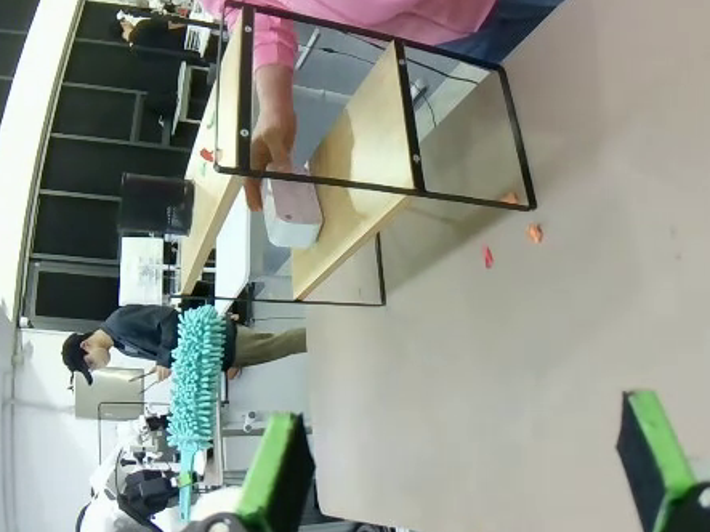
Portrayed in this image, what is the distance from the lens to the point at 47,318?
13.118ft

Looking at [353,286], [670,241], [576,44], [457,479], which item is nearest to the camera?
[670,241]

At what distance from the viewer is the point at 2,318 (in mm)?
3733

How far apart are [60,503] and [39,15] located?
12.972ft

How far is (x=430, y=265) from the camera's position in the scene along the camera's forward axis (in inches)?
34.13

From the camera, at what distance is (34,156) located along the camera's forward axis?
4033mm

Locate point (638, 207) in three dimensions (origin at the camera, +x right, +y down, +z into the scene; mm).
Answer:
(261, -54, 495)

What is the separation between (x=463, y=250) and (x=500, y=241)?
88mm

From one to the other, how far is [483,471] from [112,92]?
15.276ft

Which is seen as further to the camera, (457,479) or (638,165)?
(457,479)

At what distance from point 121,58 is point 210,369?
4.341 m

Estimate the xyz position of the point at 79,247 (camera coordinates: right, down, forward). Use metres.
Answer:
(-2.123, -0.134, 4.168)

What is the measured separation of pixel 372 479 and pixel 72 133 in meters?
4.259

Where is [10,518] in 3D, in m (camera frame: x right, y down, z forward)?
(-2.587, 1.879, 3.552)

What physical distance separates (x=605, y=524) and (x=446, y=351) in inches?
14.10

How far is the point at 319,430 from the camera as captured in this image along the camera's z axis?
1246mm

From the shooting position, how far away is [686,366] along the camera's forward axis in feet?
1.421

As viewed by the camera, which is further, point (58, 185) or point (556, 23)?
point (58, 185)

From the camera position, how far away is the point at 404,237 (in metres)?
0.959

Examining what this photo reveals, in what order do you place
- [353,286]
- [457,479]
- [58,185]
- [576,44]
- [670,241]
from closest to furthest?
1. [670,241]
2. [576,44]
3. [457,479]
4. [353,286]
5. [58,185]

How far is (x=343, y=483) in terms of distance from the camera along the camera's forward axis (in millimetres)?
1099

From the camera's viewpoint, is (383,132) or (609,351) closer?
(609,351)

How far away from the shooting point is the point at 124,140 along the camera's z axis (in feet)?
14.514
